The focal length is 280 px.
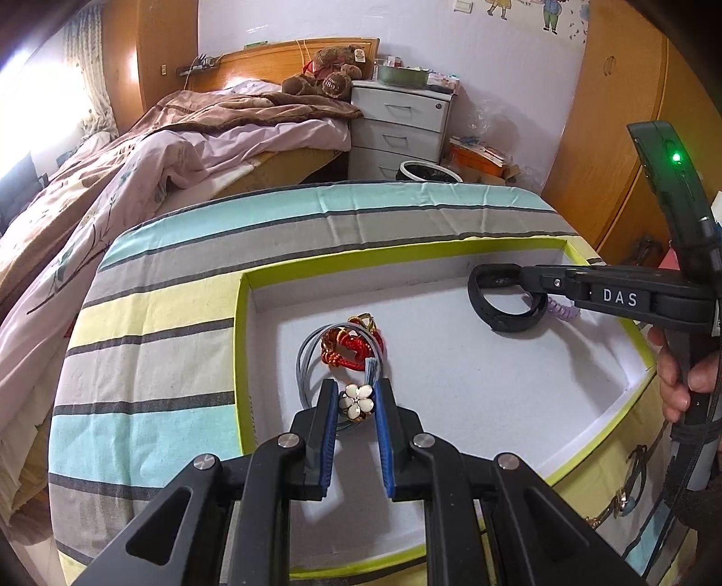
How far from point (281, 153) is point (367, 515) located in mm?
883

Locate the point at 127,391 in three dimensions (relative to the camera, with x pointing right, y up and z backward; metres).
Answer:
(-0.143, -0.047, -0.122)

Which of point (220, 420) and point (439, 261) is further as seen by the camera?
point (439, 261)

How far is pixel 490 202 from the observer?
0.950 feet

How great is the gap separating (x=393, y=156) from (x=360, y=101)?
27.9cm

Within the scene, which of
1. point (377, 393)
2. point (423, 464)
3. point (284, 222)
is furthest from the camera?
point (284, 222)

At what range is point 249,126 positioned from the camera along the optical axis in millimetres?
645

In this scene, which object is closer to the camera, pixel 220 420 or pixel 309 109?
pixel 220 420

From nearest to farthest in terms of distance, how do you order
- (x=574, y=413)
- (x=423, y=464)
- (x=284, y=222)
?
(x=423, y=464) → (x=574, y=413) → (x=284, y=222)

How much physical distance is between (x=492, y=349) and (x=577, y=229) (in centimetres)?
102.4

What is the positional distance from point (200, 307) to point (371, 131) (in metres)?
1.10

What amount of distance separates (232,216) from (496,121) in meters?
1.47

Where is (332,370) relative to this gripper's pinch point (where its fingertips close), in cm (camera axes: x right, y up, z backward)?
(-1.3, 0.6, -1.3)

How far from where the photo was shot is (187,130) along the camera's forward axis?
20.03 inches

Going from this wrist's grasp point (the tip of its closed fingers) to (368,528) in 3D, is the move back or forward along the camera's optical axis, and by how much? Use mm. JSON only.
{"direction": "back", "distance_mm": 34}

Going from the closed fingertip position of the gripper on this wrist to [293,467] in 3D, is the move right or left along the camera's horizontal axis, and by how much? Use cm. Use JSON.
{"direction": "left", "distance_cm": 1.8}

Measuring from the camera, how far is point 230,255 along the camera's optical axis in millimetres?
203

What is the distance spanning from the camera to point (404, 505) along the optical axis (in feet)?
0.34

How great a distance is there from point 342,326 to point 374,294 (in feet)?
0.16

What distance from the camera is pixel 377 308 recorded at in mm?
174

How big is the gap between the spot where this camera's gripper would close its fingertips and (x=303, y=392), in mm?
28

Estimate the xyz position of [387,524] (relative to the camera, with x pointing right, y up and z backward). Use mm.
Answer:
(13, -94, -98)

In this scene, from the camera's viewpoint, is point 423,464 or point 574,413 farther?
point 574,413

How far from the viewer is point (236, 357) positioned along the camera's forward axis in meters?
0.11

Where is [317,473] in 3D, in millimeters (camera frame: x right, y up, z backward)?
(-11, -42, -65)

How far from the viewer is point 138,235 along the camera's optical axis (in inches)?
8.54

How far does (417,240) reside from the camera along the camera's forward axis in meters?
0.23
